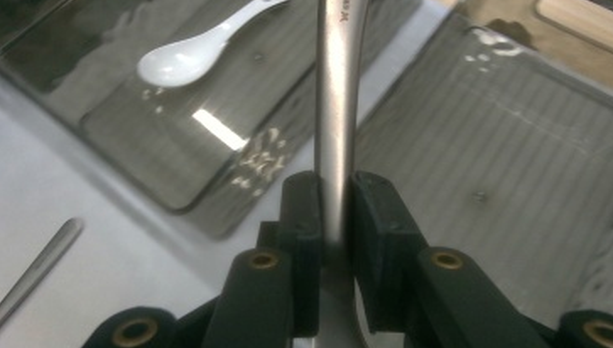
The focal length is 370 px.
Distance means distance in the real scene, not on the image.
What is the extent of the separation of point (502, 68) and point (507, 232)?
0.126 m

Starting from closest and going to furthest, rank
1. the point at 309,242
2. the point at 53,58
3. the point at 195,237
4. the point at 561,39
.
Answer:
the point at 309,242 < the point at 195,237 < the point at 561,39 < the point at 53,58

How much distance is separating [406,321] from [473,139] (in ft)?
0.707

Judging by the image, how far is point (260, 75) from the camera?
0.282 metres

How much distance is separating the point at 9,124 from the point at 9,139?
0.014 metres

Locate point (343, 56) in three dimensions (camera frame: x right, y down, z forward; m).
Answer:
(0.009, -0.029, 0.092)

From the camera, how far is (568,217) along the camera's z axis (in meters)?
0.237

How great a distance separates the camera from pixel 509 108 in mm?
266

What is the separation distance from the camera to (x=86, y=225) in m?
0.245

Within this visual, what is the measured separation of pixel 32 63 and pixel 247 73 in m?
0.178

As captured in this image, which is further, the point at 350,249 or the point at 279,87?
the point at 279,87

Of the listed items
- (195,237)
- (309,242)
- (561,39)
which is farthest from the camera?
(561,39)

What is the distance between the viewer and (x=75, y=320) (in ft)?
0.732

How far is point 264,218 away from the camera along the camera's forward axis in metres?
0.243

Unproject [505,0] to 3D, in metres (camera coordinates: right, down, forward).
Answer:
(0.142, -0.123, 0.262)

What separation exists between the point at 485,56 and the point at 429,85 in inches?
2.04

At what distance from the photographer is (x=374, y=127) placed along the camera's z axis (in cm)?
26.3

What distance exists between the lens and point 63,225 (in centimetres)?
24.3

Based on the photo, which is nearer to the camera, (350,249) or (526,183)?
(350,249)

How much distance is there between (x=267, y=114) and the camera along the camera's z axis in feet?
0.883

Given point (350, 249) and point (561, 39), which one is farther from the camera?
point (561, 39)

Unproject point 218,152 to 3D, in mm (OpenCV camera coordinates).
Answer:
(-62, -15, 259)

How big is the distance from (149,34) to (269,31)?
9.9cm
